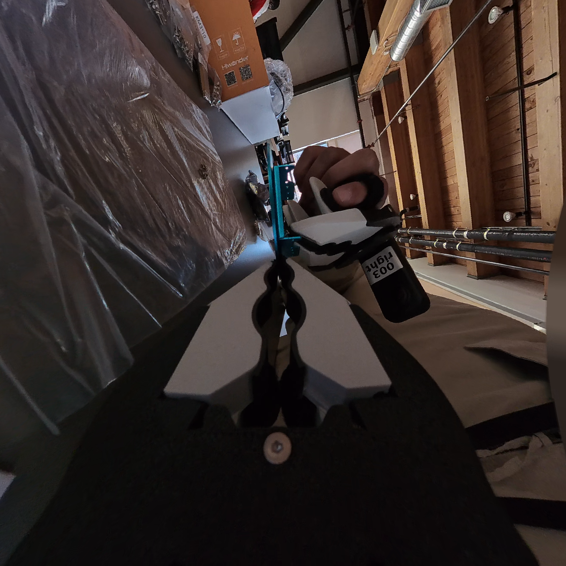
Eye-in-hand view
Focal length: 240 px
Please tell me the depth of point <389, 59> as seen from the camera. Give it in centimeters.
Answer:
438 centimeters.
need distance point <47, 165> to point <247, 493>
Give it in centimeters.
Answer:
12 centimeters.
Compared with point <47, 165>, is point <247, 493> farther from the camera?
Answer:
No.
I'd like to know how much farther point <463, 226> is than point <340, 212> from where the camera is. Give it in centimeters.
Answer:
347 centimeters.
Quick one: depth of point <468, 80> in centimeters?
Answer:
298 centimeters.
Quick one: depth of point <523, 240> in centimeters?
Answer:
237 centimeters.
